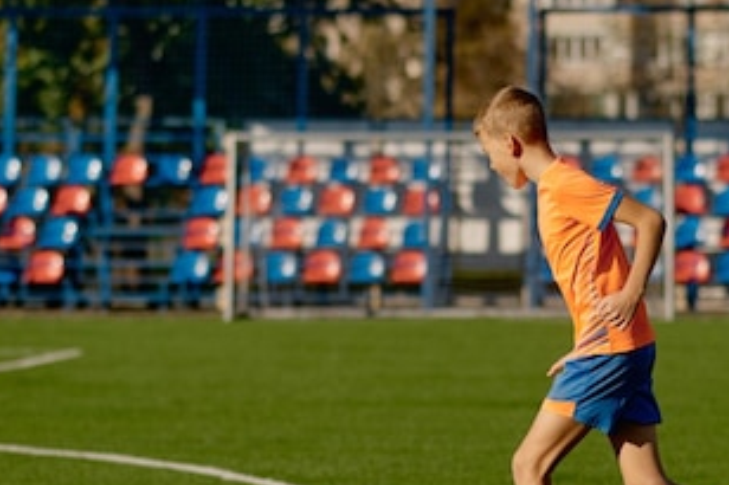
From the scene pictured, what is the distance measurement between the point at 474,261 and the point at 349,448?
589 inches

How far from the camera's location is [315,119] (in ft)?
94.6

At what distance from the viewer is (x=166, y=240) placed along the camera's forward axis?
85.3 ft

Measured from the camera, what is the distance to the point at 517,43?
5681 centimetres

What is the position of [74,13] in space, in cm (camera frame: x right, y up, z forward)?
(-421, 333, 2658)

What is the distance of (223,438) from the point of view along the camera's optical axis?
10.3 m

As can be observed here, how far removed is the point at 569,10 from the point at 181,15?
19.7 ft

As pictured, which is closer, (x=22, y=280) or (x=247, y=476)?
(x=247, y=476)

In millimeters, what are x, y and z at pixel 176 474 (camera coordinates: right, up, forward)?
(-913, -1126, 8863)

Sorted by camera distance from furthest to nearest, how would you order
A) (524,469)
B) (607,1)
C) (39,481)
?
(607,1), (39,481), (524,469)

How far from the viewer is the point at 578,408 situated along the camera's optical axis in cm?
503

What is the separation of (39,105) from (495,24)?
25.5 meters

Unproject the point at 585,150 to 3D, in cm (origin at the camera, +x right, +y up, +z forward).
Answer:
(313, 131, 2569)

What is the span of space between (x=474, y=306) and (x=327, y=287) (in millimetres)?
2078

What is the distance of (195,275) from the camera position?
24120mm

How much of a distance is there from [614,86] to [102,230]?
4976cm

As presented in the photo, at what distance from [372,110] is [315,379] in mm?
33591

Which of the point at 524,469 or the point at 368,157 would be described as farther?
the point at 368,157

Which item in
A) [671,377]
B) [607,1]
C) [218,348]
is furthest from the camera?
[607,1]

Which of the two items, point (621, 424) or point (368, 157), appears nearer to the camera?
point (621, 424)

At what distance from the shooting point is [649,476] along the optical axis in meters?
5.11

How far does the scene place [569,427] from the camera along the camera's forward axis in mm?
5047

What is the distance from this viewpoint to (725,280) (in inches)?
929
